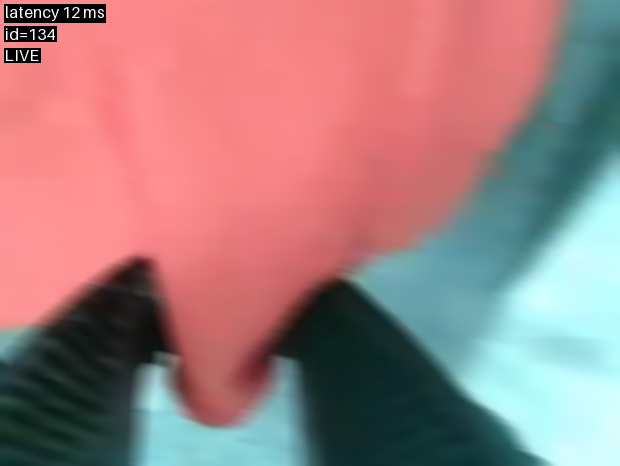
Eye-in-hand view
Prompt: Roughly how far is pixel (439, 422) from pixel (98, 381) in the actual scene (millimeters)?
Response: 42 millimetres

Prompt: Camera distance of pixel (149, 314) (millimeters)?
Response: 113 millimetres

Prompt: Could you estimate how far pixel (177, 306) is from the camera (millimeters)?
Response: 123 millimetres

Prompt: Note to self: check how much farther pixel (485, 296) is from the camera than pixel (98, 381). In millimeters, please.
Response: 91 millimetres

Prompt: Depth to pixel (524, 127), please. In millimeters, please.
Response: 172 millimetres

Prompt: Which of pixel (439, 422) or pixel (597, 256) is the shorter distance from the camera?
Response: pixel (439, 422)

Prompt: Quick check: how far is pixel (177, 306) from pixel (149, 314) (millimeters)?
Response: 10 millimetres

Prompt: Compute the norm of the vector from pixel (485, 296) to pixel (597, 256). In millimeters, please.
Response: 33 millimetres

